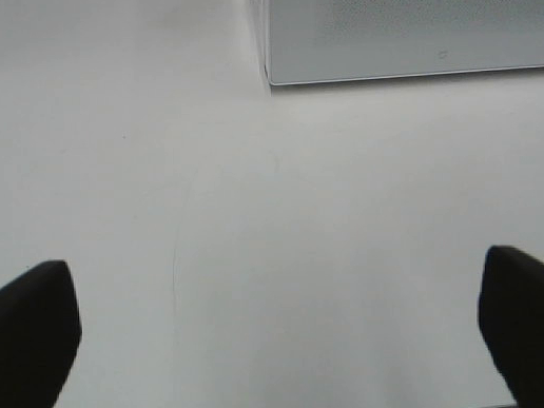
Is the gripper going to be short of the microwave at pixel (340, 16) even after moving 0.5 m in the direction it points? Nope.
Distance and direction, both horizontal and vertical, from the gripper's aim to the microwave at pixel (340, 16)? Needs 0.058 m right and 0.047 m up to point at the microwave at pixel (340, 16).
